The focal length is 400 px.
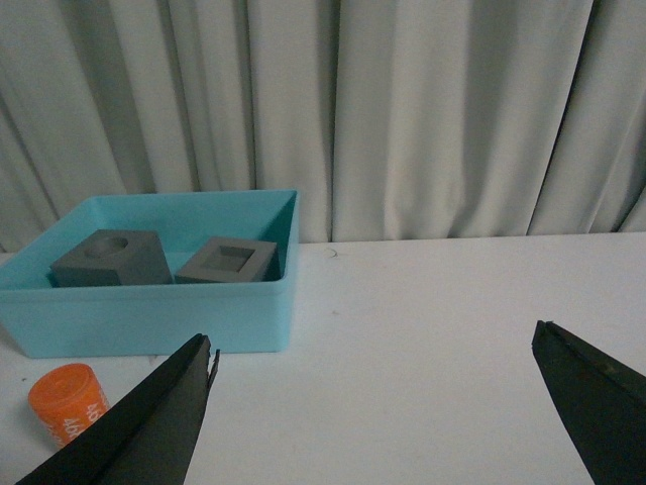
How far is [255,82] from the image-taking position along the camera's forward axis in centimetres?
51.1

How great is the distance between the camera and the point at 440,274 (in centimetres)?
57.5

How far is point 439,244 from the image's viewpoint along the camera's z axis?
64.5 centimetres

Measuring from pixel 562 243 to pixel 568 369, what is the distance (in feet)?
2.100

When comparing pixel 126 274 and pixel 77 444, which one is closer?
pixel 77 444

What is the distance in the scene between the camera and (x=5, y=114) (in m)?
0.540

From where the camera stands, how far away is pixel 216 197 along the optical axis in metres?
0.589

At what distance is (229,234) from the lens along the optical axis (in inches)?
24.43

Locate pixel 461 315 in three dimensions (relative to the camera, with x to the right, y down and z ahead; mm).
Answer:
(173, 85, 501)

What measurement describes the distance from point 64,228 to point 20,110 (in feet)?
0.551

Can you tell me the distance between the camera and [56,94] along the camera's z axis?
20.59 inches

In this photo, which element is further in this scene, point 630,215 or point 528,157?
point 630,215

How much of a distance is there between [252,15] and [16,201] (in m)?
0.470

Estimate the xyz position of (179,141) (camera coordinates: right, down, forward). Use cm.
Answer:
(-20.4, -14.9, 56.6)

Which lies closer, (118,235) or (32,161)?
(118,235)

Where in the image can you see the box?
[152,304]

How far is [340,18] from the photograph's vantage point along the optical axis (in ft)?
1.569
